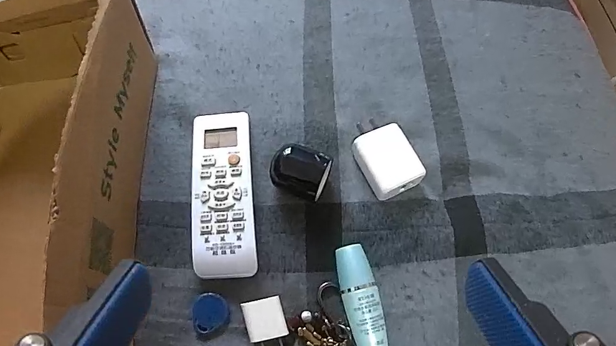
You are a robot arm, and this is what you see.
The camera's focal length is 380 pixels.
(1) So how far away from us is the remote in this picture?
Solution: The camera is 281 millimetres from the remote.
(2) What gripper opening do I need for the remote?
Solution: Roughly 49 millimetres.
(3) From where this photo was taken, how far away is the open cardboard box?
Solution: Somewhere near 295 millimetres.
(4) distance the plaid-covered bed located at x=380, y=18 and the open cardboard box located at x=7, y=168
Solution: ~418 millimetres
